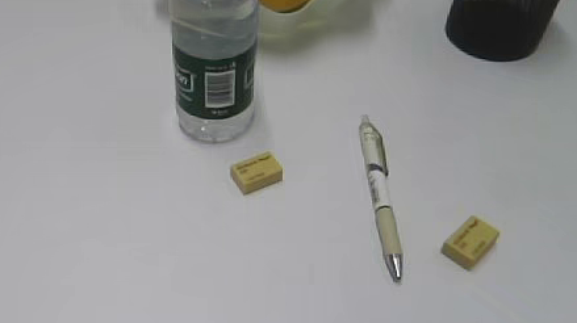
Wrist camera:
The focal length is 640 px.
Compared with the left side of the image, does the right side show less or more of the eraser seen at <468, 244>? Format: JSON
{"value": "more"}
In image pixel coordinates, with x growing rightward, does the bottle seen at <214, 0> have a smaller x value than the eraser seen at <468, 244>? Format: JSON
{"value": "yes"}
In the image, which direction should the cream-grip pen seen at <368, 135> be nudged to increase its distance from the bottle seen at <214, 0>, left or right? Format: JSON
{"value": "right"}
